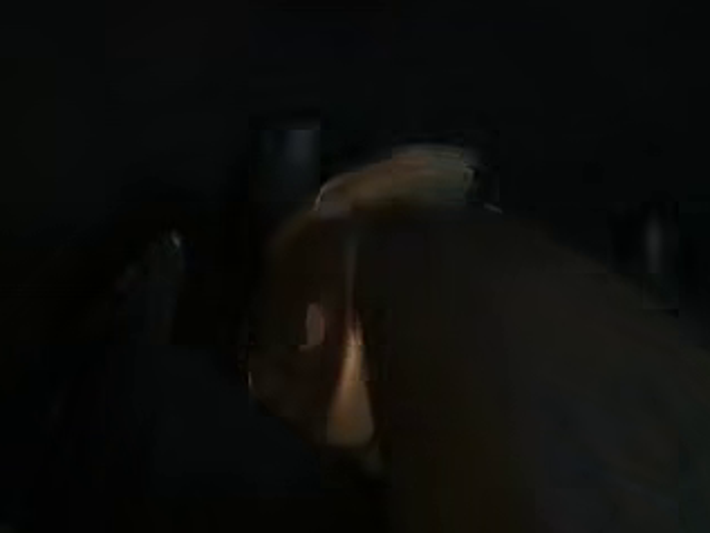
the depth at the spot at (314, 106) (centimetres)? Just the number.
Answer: 63.3
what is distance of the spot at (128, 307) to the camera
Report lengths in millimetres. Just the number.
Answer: 96
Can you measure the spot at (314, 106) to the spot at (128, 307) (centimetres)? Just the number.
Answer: 54.9
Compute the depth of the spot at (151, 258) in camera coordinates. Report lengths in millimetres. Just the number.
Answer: 108
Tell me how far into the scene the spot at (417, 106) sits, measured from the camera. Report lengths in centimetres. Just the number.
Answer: 64.8
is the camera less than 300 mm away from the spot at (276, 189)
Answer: no
